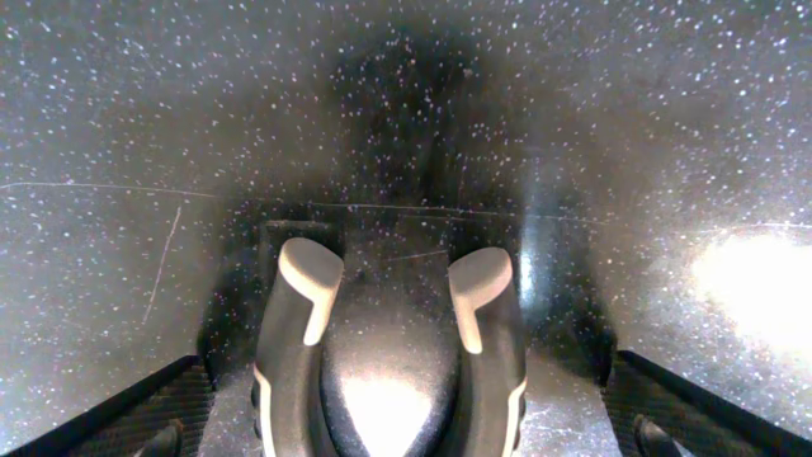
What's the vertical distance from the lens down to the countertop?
It's 8.2 centimetres up.
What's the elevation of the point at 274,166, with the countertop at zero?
Its height is 0.0 centimetres.
